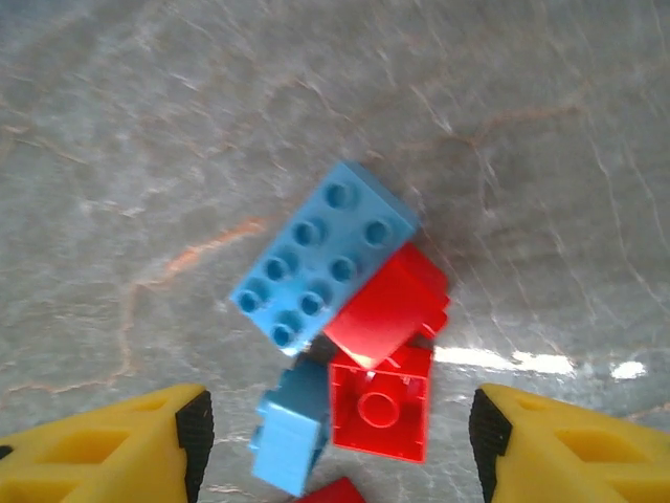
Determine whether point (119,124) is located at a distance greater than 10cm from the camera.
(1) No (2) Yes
2
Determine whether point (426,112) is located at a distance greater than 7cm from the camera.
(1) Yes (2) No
1
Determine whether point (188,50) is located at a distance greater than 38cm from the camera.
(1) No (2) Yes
1
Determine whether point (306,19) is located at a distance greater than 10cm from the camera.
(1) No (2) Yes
2
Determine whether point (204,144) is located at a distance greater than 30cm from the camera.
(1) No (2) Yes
1
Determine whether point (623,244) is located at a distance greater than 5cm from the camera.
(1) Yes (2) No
1
